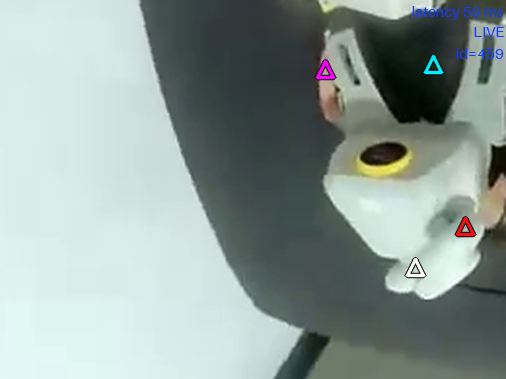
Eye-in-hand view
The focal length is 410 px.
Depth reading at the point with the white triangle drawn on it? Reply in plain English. The depth is 176 millimeters.
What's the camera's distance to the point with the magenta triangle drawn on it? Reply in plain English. Maybe 238 millimeters.
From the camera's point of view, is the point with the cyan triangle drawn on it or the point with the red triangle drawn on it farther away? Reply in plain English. The point with the cyan triangle drawn on it, it's more distant.
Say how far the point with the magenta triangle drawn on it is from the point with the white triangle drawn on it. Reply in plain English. I get 129 millimeters.
